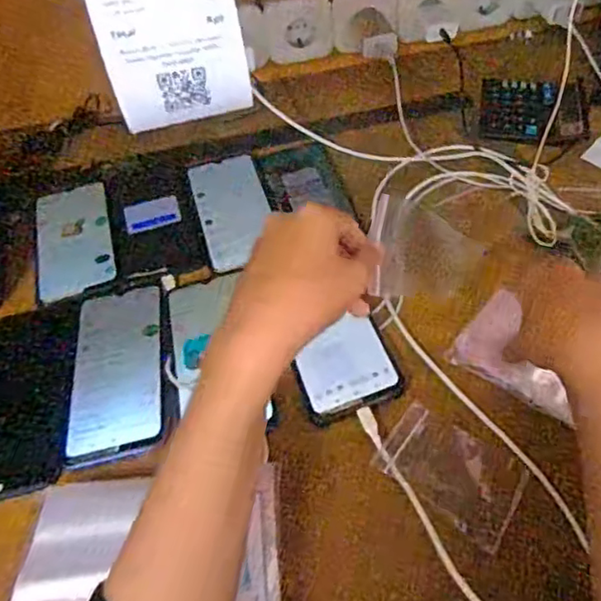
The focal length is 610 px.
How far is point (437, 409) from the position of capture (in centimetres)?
47.9

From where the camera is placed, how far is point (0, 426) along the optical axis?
52.3 centimetres

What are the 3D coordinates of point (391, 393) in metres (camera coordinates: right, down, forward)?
(0.075, 0.070, 0.485)

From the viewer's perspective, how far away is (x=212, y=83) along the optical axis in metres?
0.27

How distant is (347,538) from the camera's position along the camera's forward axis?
0.43 m

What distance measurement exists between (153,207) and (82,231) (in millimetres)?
71

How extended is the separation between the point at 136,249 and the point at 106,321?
84 millimetres

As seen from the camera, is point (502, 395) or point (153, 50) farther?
point (502, 395)

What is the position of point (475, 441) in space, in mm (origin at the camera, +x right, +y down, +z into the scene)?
(135, 104, 462)

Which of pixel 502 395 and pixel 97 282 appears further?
pixel 97 282

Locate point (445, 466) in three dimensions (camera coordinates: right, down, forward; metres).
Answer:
(0.109, 0.118, 0.452)

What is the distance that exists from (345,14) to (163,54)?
538 mm

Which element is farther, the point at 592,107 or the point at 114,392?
the point at 592,107

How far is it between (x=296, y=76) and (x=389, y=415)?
0.46m

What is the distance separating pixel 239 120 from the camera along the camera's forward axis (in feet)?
2.29

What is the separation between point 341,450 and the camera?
46.3cm

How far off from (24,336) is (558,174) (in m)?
0.55

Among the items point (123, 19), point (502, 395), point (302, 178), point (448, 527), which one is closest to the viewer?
point (123, 19)

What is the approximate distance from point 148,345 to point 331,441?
19.0 cm

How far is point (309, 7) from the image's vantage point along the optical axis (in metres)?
0.70

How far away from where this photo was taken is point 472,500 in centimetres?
43.6

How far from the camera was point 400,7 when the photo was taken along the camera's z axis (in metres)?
0.72

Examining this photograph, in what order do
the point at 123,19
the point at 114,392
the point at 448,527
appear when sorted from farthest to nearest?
1. the point at 114,392
2. the point at 448,527
3. the point at 123,19
